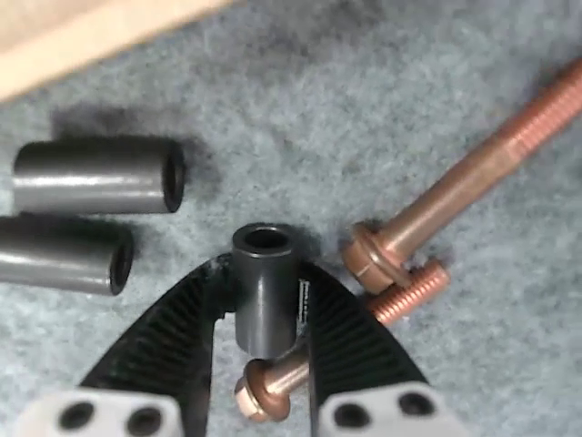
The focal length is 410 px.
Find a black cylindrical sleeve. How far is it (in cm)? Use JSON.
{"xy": [265, 290], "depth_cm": 9.9}
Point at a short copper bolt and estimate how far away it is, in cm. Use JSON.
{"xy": [263, 394], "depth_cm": 12.1}
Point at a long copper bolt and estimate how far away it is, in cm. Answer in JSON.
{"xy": [456, 197], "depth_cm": 9.2}
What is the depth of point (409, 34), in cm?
8.4
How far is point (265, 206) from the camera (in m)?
0.105
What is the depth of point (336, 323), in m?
0.100
